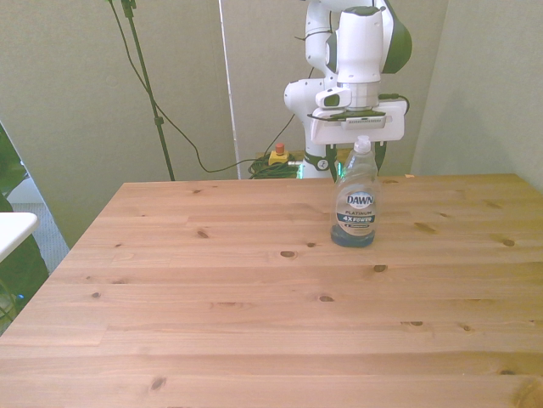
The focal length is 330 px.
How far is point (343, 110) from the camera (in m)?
0.68
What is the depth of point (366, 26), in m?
0.60
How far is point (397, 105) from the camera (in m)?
0.68
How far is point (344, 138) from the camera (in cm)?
71.6
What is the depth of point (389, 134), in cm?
70.9
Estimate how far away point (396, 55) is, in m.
0.69
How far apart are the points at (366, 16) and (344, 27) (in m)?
0.04
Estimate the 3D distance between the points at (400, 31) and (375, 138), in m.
0.22
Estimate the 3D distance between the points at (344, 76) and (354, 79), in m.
0.02
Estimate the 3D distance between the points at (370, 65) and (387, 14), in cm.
19.9
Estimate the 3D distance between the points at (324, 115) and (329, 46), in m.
0.14
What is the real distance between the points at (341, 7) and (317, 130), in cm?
34.9
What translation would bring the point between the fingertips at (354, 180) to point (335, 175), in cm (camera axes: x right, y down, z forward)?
-4.7, -1.1, -1.6
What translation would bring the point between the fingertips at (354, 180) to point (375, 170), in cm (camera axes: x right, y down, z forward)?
4.2, -2.1, -2.4
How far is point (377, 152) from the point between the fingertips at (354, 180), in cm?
8.3
